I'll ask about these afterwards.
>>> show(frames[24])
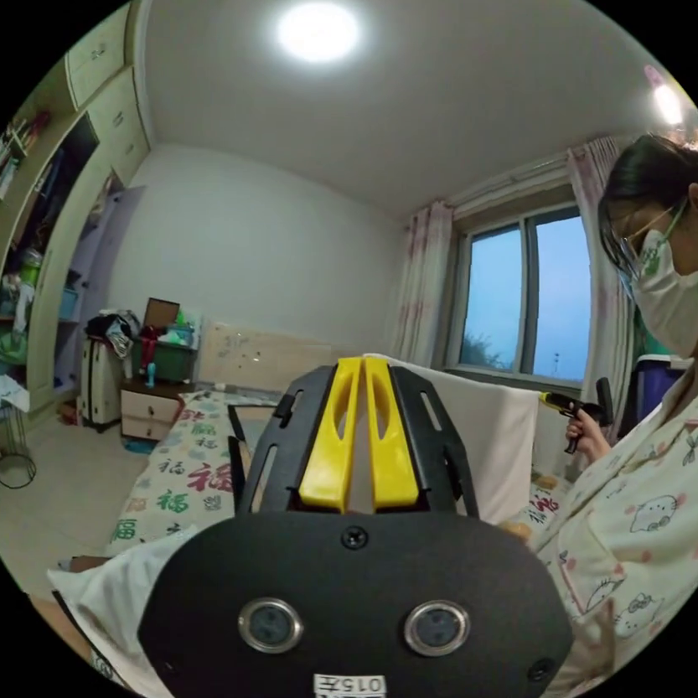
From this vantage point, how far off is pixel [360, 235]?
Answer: 3.27 meters
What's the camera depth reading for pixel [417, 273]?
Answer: 3.01 meters
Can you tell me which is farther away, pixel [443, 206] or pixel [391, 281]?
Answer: Pixel [391, 281]
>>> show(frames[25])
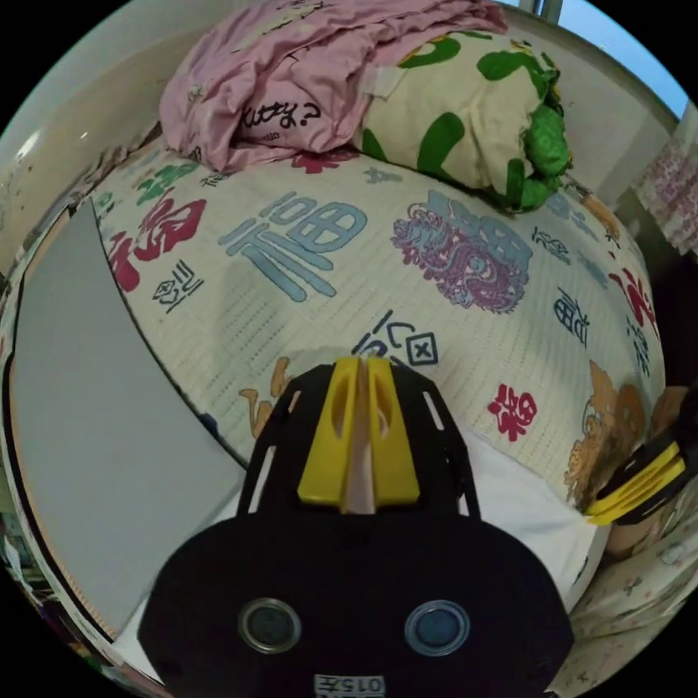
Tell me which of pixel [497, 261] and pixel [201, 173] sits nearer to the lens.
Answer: Pixel [497, 261]
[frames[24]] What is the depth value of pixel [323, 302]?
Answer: 3.07 meters
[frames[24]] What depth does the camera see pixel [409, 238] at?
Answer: 3.39 meters
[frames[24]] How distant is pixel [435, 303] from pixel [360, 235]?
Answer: 1.56 meters
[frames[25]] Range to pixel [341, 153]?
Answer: 0.40 meters
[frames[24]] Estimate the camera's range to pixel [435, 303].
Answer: 2.68 meters
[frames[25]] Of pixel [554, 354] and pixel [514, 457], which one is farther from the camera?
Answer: Pixel [554, 354]
